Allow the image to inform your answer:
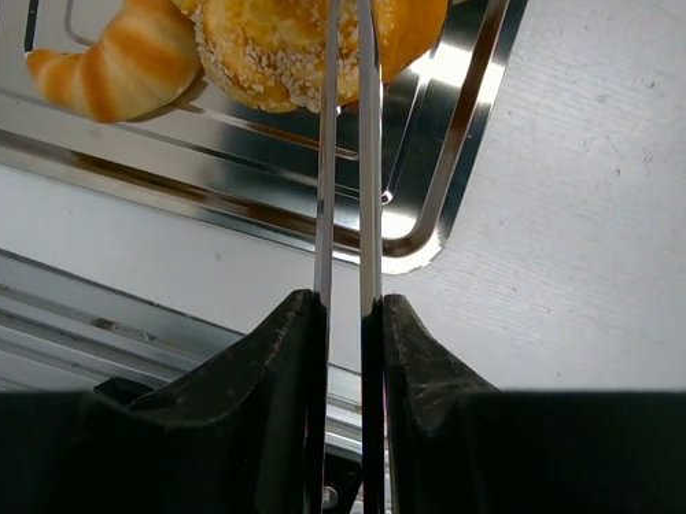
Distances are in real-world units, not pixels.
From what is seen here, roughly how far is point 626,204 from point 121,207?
1.082 ft

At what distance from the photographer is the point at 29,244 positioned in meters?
0.371

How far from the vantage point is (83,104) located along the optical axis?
31.1 cm

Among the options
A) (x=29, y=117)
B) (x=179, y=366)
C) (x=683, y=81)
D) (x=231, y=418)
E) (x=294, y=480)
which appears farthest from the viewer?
(x=179, y=366)

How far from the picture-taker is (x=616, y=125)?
32.5 cm

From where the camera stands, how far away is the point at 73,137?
0.350m

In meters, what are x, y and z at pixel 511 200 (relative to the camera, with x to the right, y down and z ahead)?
(0.109, -0.036, 0.342)

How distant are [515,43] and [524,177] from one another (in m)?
0.082

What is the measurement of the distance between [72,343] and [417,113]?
0.296 m

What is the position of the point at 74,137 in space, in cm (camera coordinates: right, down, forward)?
(-17.2, -7.7, 35.0)

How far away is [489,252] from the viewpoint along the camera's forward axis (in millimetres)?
351

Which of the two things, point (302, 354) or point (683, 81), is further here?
point (683, 81)

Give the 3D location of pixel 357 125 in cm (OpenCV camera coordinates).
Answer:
(0.9, -7.9, 32.0)

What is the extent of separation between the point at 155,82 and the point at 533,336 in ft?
0.941

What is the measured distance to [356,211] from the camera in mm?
334

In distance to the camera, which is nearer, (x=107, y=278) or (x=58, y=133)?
(x=58, y=133)

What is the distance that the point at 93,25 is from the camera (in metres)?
0.331

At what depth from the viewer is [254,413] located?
8.1 cm

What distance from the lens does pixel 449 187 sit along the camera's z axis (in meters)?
0.335

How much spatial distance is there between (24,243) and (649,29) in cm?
42.4

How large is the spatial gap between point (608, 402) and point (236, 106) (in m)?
0.332

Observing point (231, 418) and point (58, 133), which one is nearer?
point (231, 418)

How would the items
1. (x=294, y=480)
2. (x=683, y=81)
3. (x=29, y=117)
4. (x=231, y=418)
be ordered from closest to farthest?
(x=231, y=418)
(x=294, y=480)
(x=683, y=81)
(x=29, y=117)
